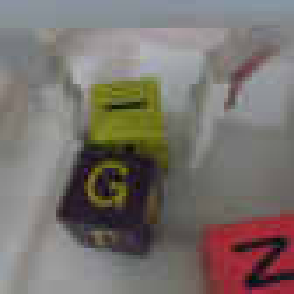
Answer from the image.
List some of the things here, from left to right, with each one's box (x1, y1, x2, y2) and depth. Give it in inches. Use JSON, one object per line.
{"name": "purple letter block", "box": [60, 147, 161, 256], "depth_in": 6.1}
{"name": "yellow letter block", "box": [91, 77, 168, 168], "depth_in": 6.9}
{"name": "red letter block", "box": [203, 214, 294, 294], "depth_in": 5.4}

